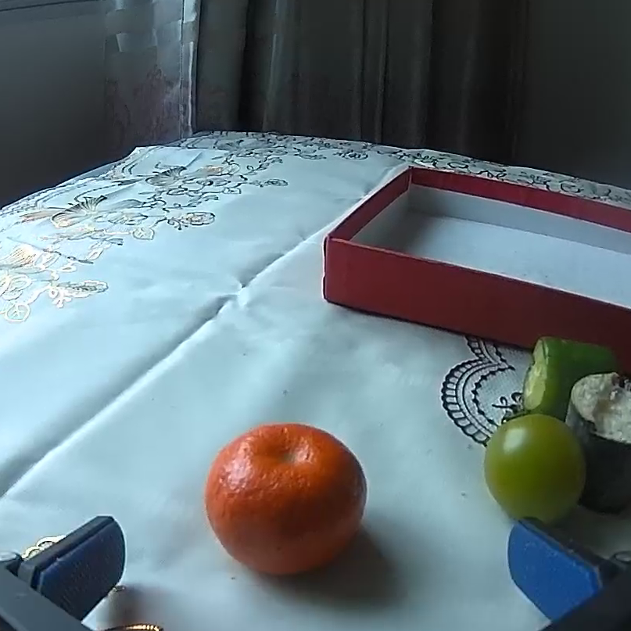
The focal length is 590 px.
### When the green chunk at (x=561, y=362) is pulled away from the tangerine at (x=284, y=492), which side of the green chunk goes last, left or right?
left

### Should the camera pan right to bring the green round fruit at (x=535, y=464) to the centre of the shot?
yes

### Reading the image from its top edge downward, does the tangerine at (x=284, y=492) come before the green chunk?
no

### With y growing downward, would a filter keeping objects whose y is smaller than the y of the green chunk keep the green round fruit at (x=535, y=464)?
no

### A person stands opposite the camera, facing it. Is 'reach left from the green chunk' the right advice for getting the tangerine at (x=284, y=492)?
no

